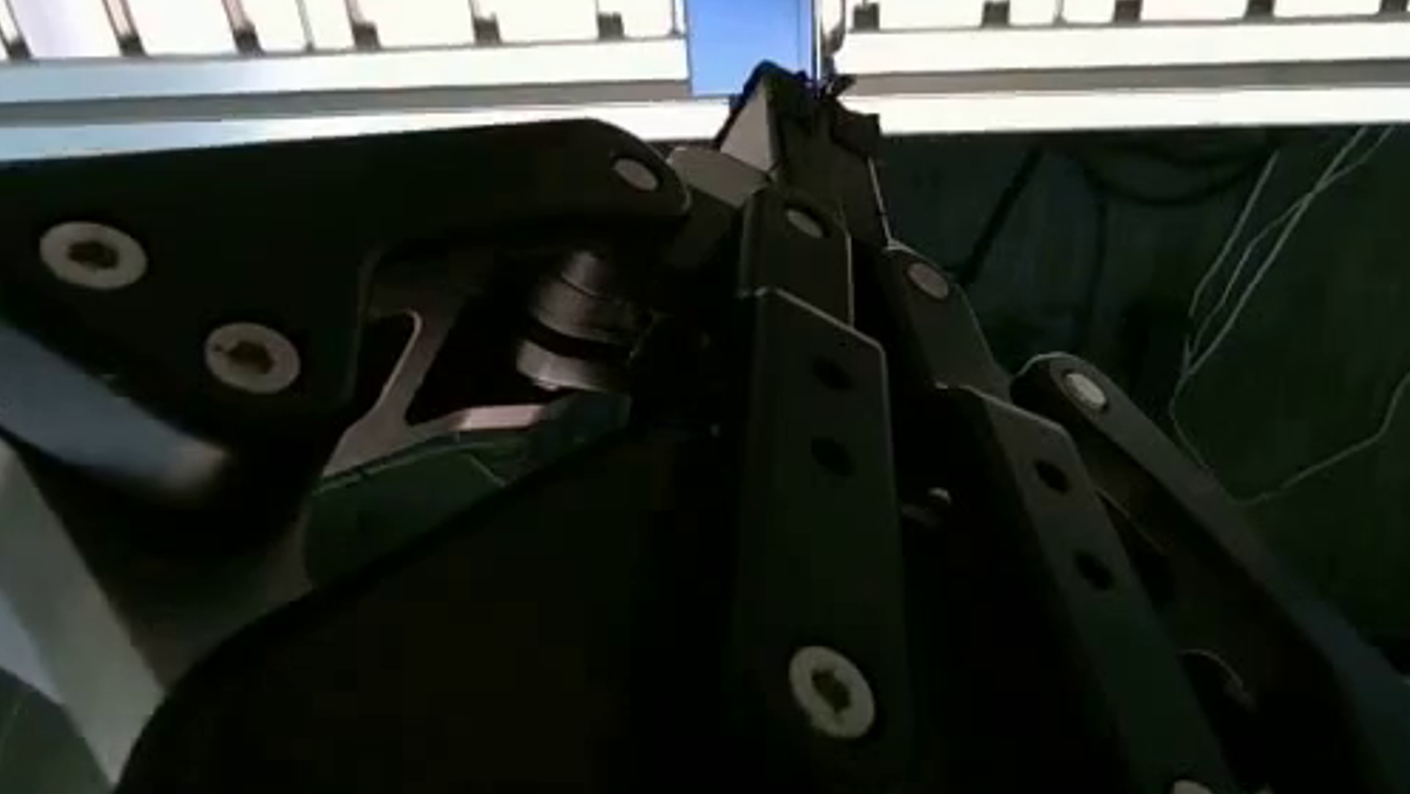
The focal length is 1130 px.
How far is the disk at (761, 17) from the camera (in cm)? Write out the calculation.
True span ≈ 2.0 cm
Endpoints: (687, 17), (812, 17)
Span in pixels = 812 - 687 = 125 px
Distance from the camera = focal length · true span / span in pixels = 1130 · 2.0 / 125 = 18.1 cm
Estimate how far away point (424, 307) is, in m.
0.10
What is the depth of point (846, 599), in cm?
7.2
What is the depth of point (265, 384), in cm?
7.1
